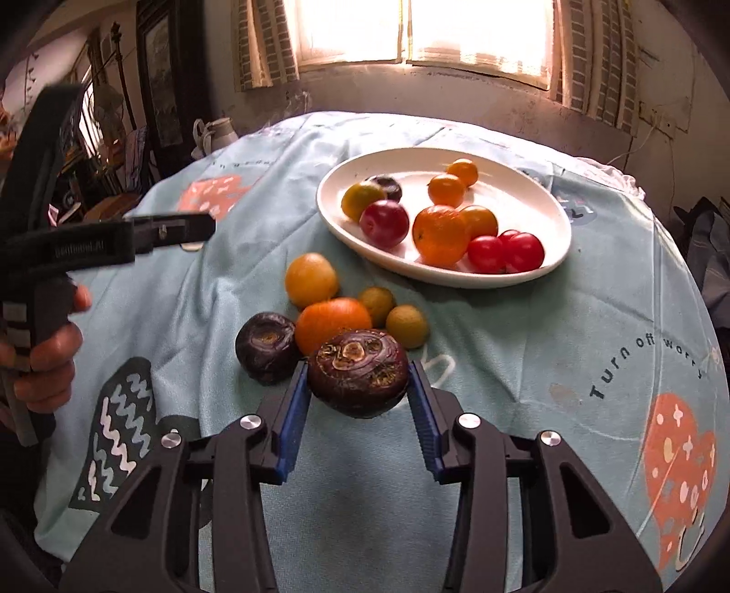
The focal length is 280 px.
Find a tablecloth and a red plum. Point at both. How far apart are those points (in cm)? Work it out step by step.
Tablecloth: at (524, 365), depth ≈ 14.9 cm
Red plum: at (383, 224), depth ≈ 21.1 cm
Difference across the image ≈ 12.9 cm
Depth difference = 21.1 − 14.9 = 6.2 cm
Total distance = √(difference across the image² + depth difference²) = √(12.9² + 6.2²) = 14.3 cm
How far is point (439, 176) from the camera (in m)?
0.255
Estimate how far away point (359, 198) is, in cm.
23.3
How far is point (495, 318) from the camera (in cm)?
17.8
